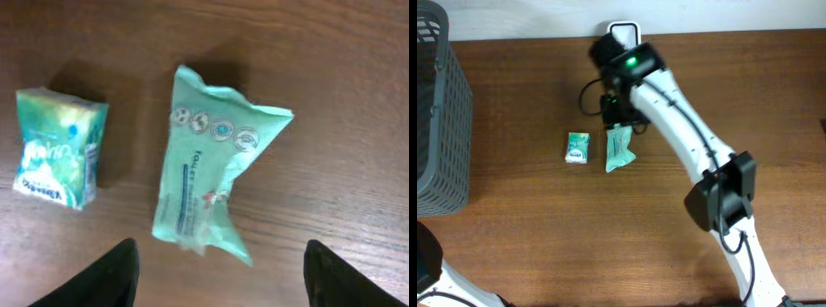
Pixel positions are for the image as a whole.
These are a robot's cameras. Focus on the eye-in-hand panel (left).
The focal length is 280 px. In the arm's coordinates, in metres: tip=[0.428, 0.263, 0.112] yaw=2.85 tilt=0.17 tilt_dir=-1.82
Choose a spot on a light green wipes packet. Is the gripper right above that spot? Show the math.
Light green wipes packet: at (210, 170)
Where the gripper would land: (221, 174)
Gap right in the picture: about -0.007 m
Gap up in the picture: about 0.002 m
Picture right, in the arm's axes = (cos(yaw), sin(yaw)) = (cos(2.85), sin(2.85)) = (-0.958, 0.287)
Picture up, in the arm's axes = (-sin(yaw), cos(yaw)) = (-0.287, -0.958)
Move = gap right * picture right + gap up * picture up = -0.007 * (-0.958, 0.287) + 0.002 * (-0.287, -0.958) = (0.006, -0.004) m
New position = tip + move = (0.428, 0.263) + (0.006, -0.004) = (0.434, 0.259) m
Distance to move = sqrt(0.006^2 + (-0.004)^2) = 0.007 m
Lined up (within 0.02 m)? 0.007 < 0.02, so yes
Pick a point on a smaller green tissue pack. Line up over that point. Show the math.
Smaller green tissue pack: at (59, 147)
Where the gripper would land: (221, 174)
Gap right in the picture: about -0.106 m
Gap up in the picture: about 0.014 m
Picture right, in the arm's axes = (cos(yaw), sin(yaw)) = (cos(2.85), sin(2.85)) = (-0.958, 0.287)
Picture up, in the arm's axes = (-sin(yaw), cos(yaw)) = (-0.287, -0.958)
Move = gap right * picture right + gap up * picture up = -0.106 * (-0.958, 0.287) + 0.014 * (-0.287, -0.958) = (0.098, -0.044) m
New position = tip + move = (0.428, 0.263) + (0.098, -0.044) = (0.526, 0.219) m
Distance to move = sqrt(0.098^2 + (-0.044)^2) = 0.107 m
Lined up to begin with (within 0.02 m)? 0.107 >= 0.02, so no
